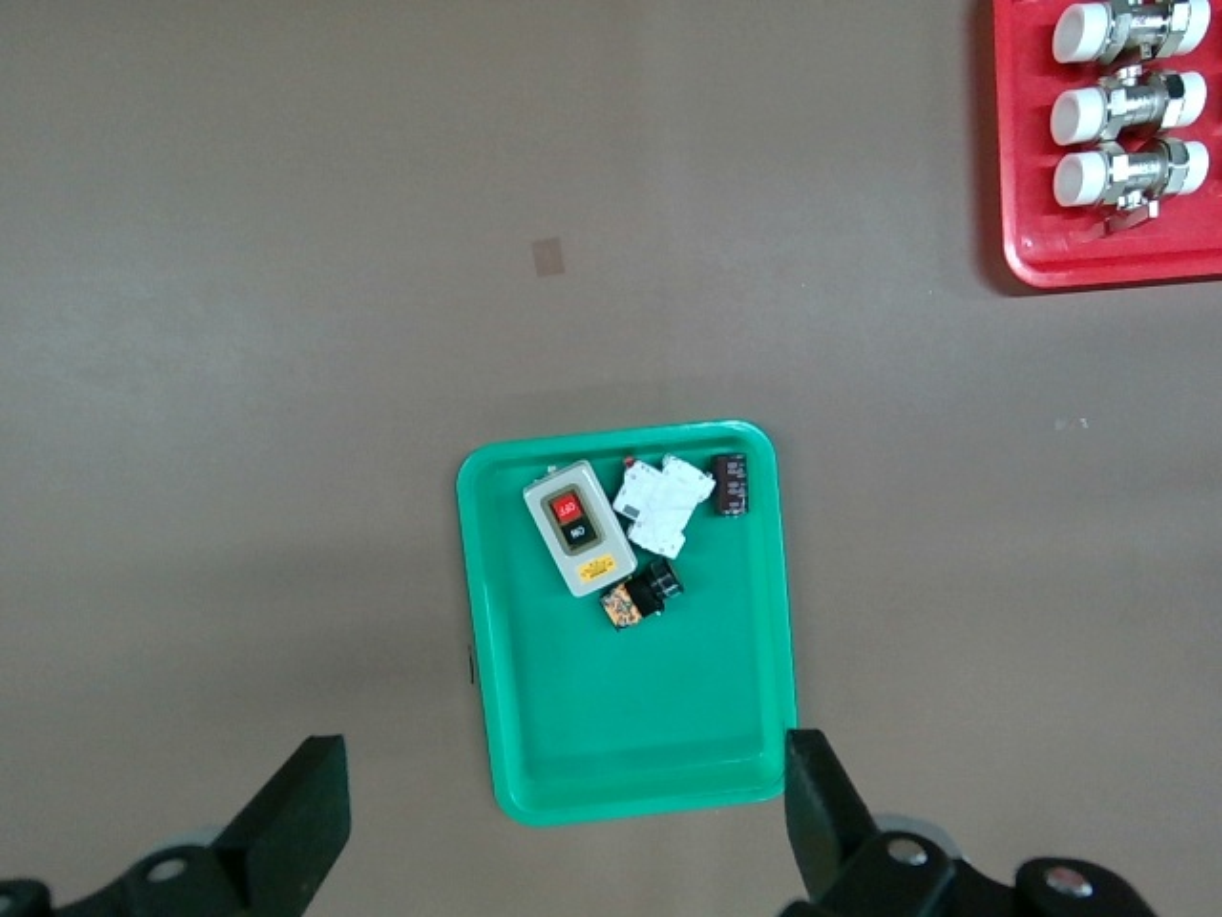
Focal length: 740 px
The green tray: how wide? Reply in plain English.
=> It measures about 26.3 centimeters.
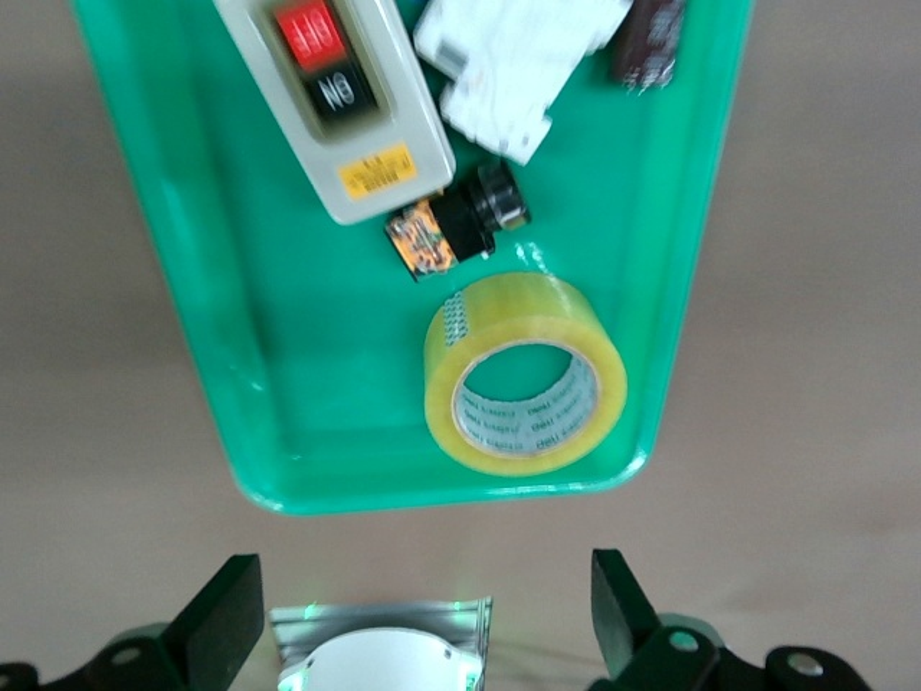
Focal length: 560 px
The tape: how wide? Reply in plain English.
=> It measures about 10.7 centimeters.
